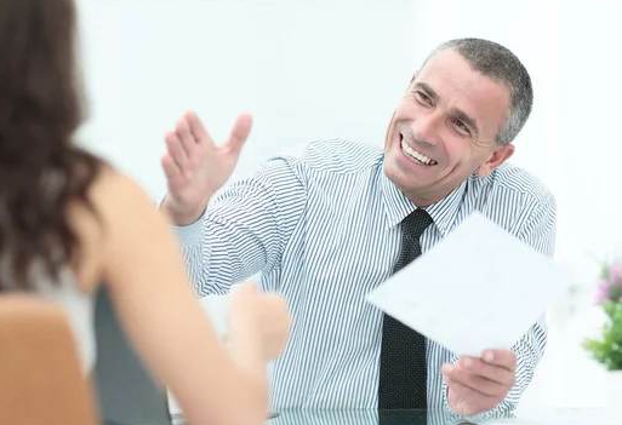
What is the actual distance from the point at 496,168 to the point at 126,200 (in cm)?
181

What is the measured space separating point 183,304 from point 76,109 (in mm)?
210

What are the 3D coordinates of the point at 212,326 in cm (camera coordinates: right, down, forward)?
(-10, 11, 108)

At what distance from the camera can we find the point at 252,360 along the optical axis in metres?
1.15

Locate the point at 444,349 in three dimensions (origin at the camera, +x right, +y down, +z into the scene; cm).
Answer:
(30, 31, 252)

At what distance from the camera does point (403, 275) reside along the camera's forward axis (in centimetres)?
184

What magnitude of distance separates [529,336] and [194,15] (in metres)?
2.43

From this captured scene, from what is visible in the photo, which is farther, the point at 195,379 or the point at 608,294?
the point at 608,294

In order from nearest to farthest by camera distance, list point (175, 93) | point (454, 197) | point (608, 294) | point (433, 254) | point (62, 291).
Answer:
point (62, 291) → point (433, 254) → point (608, 294) → point (454, 197) → point (175, 93)

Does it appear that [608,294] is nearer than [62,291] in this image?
No

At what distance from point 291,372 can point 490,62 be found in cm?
85

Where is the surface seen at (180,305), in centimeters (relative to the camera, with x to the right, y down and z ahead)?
(-12, 9, 105)

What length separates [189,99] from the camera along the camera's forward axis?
4.47 m

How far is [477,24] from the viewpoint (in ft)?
15.1

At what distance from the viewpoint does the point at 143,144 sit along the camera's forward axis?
448 centimetres

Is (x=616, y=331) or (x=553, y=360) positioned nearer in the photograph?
(x=616, y=331)

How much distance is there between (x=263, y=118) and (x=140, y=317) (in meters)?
3.49

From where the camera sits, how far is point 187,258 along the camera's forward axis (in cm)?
219

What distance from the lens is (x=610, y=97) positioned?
482cm

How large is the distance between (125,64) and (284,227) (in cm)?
213

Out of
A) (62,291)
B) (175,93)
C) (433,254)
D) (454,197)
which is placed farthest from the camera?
(175,93)

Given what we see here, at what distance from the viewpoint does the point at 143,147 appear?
4484 millimetres

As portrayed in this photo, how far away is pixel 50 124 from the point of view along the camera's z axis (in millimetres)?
1016
